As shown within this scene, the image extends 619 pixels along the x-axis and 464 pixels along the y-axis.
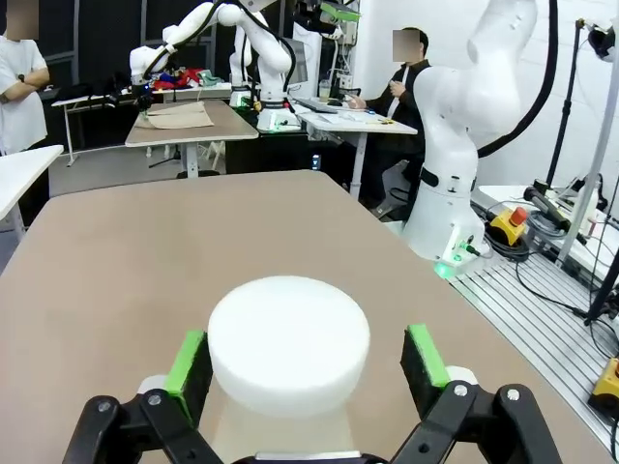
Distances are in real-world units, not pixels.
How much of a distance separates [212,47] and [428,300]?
4.453 metres

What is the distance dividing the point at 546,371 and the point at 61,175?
4133mm

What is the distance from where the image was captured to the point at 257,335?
98 millimetres

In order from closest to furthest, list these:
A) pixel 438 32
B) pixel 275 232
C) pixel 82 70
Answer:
pixel 275 232
pixel 438 32
pixel 82 70

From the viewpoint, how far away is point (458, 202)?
25.20 inches

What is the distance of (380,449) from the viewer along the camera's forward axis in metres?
0.224

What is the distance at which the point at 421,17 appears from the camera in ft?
9.541

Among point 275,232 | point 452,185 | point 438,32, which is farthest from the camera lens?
point 438,32

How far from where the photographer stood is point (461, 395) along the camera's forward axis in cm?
9.6

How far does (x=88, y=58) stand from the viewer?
324.7cm

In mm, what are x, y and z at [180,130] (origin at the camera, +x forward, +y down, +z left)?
(1485, -495, 590)

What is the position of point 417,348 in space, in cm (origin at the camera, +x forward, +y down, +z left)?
(12.7, 4.3, -4.2)

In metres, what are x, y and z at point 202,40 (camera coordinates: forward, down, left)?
(3.755, -2.472, 1.326)

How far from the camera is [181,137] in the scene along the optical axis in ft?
4.485

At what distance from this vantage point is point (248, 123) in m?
1.653

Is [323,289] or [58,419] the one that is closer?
[323,289]

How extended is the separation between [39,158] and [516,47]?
4.149 ft

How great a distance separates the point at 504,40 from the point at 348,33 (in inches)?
160.49

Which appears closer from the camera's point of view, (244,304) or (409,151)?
(244,304)

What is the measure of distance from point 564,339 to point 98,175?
12.332ft

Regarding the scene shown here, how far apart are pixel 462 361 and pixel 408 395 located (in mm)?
76

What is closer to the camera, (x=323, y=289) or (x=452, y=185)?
(x=323, y=289)

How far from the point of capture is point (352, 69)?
4.179 metres
